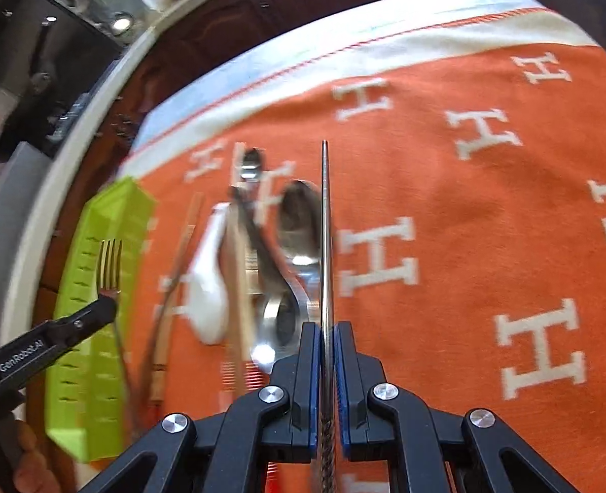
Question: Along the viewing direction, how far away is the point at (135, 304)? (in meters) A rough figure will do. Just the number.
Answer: 0.28

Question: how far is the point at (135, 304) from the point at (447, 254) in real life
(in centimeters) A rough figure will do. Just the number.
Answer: 28

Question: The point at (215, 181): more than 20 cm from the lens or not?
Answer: Yes

